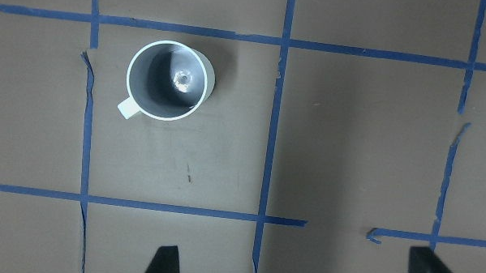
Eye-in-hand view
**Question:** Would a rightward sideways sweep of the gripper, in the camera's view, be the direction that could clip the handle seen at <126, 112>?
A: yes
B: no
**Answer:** B

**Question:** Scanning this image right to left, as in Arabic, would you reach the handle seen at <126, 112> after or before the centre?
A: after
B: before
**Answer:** A

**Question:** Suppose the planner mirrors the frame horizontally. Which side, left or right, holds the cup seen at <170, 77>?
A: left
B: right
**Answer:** B

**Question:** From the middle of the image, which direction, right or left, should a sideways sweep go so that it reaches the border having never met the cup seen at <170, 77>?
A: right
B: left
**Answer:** A

